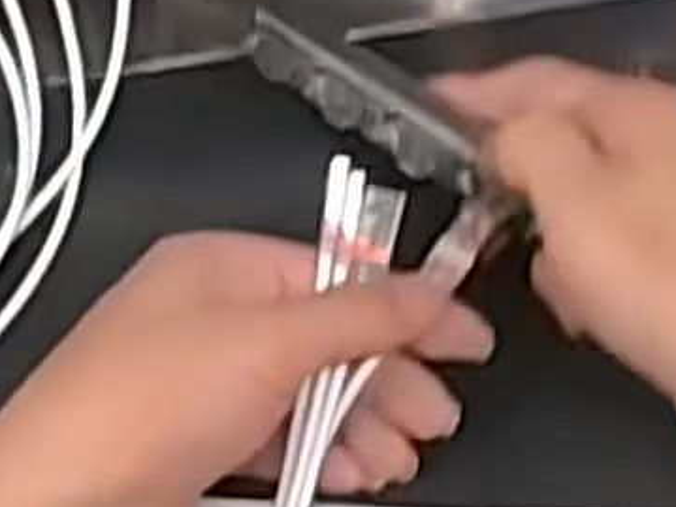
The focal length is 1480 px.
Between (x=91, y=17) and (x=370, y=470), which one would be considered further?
(x=91, y=17)

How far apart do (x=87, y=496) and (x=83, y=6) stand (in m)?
0.185

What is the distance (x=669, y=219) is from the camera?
0.372 meters

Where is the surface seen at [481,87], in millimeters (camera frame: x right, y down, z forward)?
(43, -50, 447)

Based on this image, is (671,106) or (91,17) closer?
(671,106)

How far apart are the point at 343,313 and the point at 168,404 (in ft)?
0.185

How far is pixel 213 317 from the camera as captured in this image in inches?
15.15

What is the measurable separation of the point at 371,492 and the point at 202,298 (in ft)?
0.250

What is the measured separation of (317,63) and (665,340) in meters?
0.151

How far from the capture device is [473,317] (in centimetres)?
42.3

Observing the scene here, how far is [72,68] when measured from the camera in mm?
478

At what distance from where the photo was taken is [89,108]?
1.571 feet

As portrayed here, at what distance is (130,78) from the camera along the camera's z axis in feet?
1.577

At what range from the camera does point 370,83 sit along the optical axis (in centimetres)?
45.5

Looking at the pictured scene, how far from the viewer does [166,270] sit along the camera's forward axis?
0.392 meters

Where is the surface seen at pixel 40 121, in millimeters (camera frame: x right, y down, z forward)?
(-94, -41, 473)

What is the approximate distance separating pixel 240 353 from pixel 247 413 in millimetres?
16

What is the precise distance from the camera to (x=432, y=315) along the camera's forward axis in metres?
0.410

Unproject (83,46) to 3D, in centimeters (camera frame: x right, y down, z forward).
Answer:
(-8.1, -6.6, 47.9)

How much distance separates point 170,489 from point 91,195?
0.135 m
